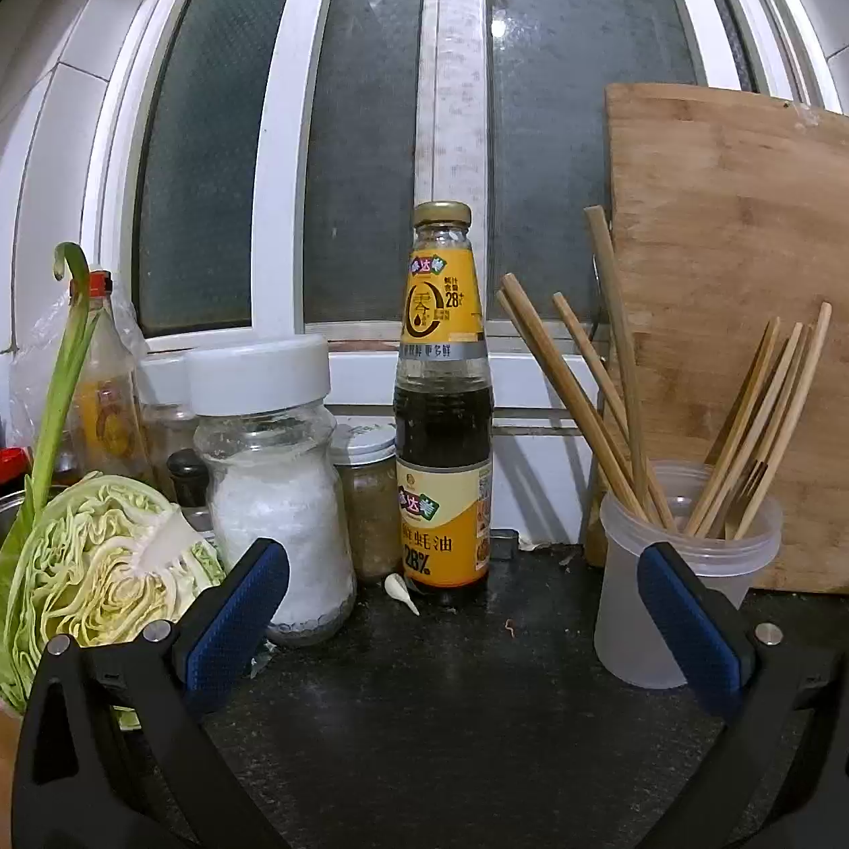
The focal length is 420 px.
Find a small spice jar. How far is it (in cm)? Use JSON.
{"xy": [362, 448], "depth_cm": 24.5}
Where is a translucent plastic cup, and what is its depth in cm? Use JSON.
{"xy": [628, 643], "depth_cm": 17.7}
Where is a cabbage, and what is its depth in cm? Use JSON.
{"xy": [126, 531], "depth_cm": 16.4}
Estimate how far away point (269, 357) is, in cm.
16.3
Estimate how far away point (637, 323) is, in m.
0.256
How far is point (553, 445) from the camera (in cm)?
30.0
